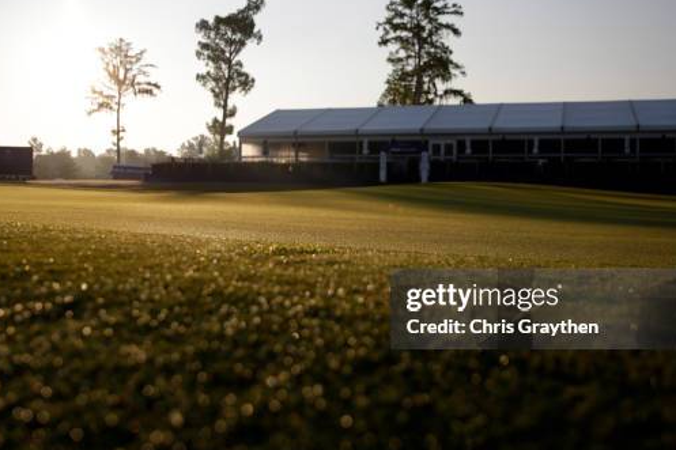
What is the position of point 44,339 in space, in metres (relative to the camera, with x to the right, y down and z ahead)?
(-2.04, 0.79, 5.08)

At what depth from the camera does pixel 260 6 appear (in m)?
76.9

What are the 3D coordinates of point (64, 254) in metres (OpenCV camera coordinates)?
(-2.73, 0.30, 7.30)

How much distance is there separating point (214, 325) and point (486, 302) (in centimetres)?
203

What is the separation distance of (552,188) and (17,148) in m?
45.6

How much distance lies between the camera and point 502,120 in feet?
175

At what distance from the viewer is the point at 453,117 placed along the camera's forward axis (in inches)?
2187

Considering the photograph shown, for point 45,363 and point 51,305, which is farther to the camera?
point 51,305

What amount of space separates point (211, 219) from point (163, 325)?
533 inches

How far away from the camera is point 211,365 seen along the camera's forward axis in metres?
4.71

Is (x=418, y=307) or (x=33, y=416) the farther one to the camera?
(x=418, y=307)

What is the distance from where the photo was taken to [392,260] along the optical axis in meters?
7.72

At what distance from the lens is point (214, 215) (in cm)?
2043

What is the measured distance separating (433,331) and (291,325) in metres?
0.99

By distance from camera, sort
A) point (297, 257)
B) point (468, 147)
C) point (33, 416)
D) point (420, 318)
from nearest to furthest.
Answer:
point (33, 416) < point (420, 318) < point (297, 257) < point (468, 147)

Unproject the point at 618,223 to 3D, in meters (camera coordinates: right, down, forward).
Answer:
(7.67, -0.04, 20.53)

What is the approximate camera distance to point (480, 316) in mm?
5358

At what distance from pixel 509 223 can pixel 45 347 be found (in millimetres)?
16199

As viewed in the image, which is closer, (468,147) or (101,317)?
(101,317)

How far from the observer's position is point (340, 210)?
2574cm

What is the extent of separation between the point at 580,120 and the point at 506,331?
49.1 meters

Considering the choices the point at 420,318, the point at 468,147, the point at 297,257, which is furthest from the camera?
the point at 468,147

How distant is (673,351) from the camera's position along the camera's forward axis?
4832mm
